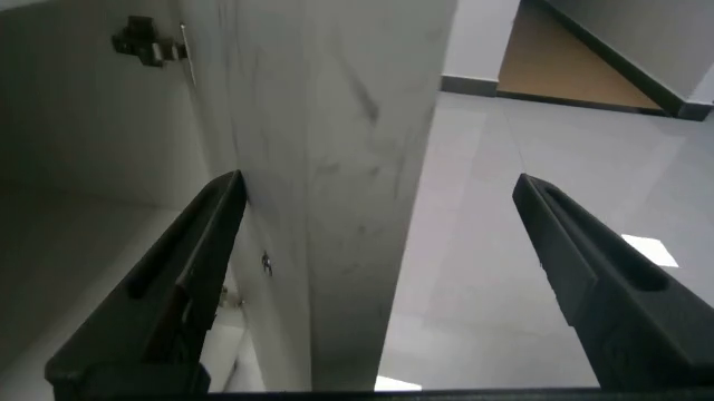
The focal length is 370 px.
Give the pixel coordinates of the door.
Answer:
(334,167)

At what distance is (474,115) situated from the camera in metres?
1.572

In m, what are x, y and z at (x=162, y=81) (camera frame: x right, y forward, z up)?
(-0.202, 0.381, 0.132)

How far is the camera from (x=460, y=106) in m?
1.630

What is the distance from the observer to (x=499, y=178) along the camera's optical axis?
1.198m

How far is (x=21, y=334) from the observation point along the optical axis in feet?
1.274

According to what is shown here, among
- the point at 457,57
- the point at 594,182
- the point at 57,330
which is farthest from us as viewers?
the point at 457,57

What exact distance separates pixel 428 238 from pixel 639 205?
70.8 centimetres

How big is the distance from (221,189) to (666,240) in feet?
4.104

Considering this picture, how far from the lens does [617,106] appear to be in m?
1.683

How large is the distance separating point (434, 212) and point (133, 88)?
2.690ft

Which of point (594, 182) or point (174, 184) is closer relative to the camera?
point (174, 184)

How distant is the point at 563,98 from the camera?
168.9 centimetres

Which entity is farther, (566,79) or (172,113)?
(566,79)

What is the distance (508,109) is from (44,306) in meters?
1.676

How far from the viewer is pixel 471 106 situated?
1642 mm

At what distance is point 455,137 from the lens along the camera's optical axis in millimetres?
1406

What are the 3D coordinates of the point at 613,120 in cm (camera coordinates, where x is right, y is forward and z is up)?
(114.2, 160.0, 38.5)
